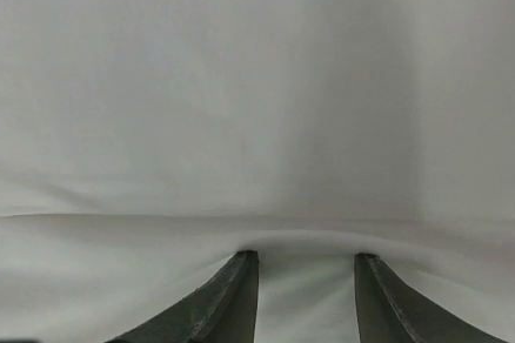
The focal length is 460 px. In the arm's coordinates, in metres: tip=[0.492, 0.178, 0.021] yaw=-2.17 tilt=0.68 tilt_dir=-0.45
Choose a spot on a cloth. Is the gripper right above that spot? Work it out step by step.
Cloth: pixel (314, 146)
Where the gripper would land: (306, 255)
Error right in the image ≈ 0.002 m
Error up in the image ≈ 0.036 m
Image right, in the arm's axes = (cos(yaw), sin(yaw)) = (cos(-2.17), sin(-2.17)) = (-0.564, -0.826)
Image up, in the arm's axes = (-sin(yaw), cos(yaw)) = (0.826, -0.564)
Move = error right * image right + error up * image up = 0.002 * (-0.564, -0.826) + 0.036 * (0.826, -0.564) = (0.029, -0.022) m
New position = tip + move = (0.492, 0.178) + (0.029, -0.022) = (0.521, 0.156) m
Distance to move = sqrt(0.029^2 + (-0.022)^2) = 0.036 m
Lined up (within 0.02 m)? 0.036 >= 0.02, so no
